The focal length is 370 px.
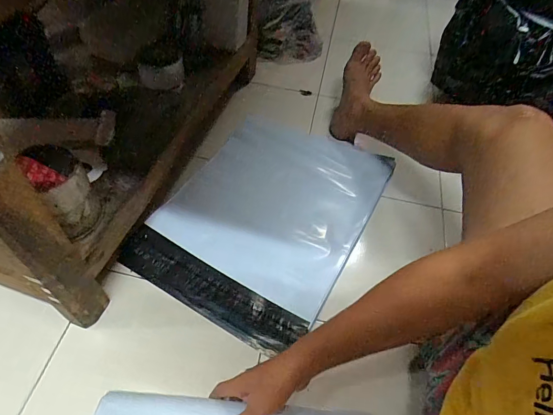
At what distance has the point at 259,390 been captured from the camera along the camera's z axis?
1.383 feet

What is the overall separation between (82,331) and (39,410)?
11.4 centimetres

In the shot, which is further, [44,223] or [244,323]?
[244,323]

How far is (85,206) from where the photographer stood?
472 mm

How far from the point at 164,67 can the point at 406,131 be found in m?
0.443

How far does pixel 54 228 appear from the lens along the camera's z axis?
39.7 cm

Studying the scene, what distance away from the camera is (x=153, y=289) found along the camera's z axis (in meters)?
0.590

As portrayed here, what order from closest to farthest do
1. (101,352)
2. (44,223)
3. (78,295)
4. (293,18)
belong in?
1. (44,223)
2. (78,295)
3. (101,352)
4. (293,18)

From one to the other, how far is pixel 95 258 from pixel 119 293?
10.3 centimetres

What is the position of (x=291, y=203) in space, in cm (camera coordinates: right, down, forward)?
(3.0, -0.7, 74.0)

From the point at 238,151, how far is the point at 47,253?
447 mm

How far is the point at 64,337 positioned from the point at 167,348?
15.5 centimetres

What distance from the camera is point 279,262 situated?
65.1cm

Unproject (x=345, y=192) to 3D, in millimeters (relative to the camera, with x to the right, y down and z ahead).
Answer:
(140, -29, 761)

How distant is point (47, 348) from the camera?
20.40 inches

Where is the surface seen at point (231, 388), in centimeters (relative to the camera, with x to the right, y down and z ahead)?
(-5.8, 23.3, 45.8)

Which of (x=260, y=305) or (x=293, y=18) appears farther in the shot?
(x=293, y=18)

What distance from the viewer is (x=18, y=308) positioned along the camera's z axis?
54.0 centimetres

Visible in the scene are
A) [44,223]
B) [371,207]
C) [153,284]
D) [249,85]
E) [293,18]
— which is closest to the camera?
[44,223]

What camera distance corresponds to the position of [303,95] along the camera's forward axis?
97.9 centimetres

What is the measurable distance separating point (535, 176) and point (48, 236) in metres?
0.609

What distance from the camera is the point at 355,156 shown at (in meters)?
0.808

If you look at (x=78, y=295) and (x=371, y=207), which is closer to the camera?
(x=78, y=295)
